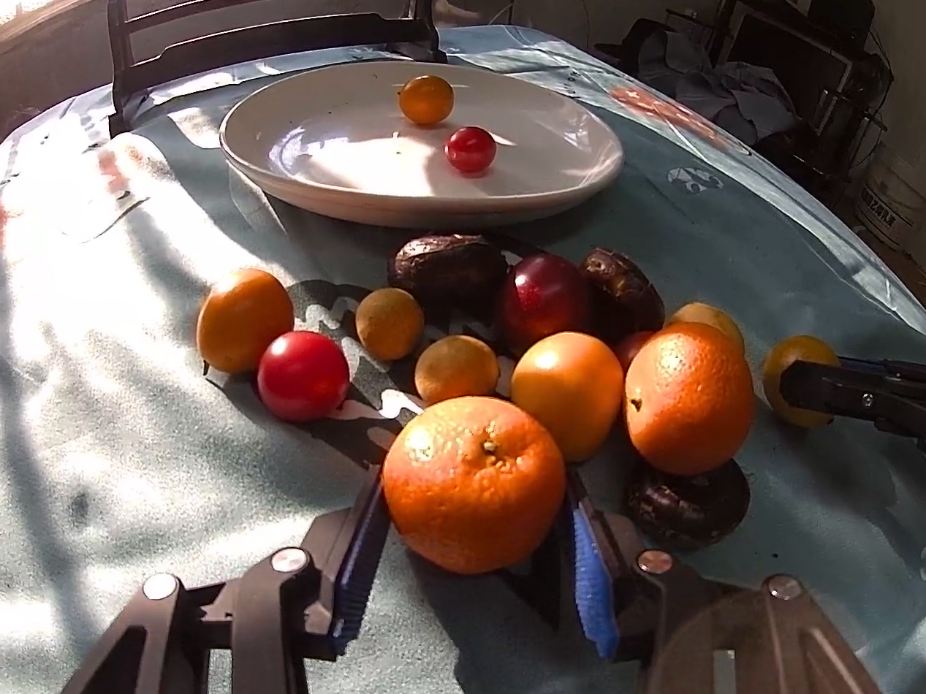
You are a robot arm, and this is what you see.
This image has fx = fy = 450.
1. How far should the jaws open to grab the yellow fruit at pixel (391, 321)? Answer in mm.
Something like 25 mm.
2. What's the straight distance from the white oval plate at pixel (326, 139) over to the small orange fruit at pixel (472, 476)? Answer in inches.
Around 10.3 in.
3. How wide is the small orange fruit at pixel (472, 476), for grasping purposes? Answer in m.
Approximately 0.042 m.
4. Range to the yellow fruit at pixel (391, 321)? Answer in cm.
About 15.7 cm from the camera.
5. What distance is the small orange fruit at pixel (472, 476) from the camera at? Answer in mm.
About 96 mm from the camera.
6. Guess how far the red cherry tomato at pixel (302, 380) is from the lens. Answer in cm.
Roughly 13.3 cm from the viewpoint.
